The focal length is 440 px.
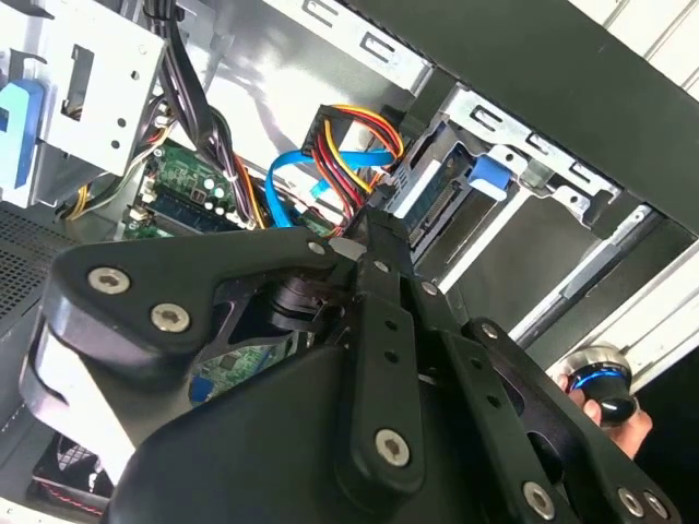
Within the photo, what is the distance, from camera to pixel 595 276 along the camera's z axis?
0.189 meters

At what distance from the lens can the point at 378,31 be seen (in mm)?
142

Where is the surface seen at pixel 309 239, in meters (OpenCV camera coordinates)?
(-0.010, -0.005, 0.117)

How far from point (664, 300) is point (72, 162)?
48.4cm

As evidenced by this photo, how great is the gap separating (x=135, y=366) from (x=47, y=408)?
0.023 meters

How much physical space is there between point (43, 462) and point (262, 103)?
1.035ft

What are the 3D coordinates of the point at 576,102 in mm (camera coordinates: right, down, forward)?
(79, -55, 149)

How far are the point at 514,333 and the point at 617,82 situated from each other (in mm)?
117

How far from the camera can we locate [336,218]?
34.8cm

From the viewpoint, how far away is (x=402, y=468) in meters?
0.060

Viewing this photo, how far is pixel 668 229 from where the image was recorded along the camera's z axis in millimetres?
173

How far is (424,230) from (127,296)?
151 millimetres

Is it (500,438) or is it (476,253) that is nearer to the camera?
(500,438)

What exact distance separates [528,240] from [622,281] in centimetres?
8.7

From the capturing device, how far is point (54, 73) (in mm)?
161

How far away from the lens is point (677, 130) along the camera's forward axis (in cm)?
15.3

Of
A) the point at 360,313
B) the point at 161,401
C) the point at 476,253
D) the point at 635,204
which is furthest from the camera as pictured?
the point at 476,253

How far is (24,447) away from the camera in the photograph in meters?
0.327

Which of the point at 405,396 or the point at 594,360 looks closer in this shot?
the point at 405,396

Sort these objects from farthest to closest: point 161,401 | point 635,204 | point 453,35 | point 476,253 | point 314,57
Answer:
point 314,57 > point 476,253 > point 635,204 > point 453,35 > point 161,401

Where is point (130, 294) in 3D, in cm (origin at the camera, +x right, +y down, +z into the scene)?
(-3.5, 0.6, 6.9)

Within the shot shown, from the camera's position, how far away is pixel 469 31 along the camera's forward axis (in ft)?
0.453

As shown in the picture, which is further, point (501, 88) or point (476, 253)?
point (476, 253)
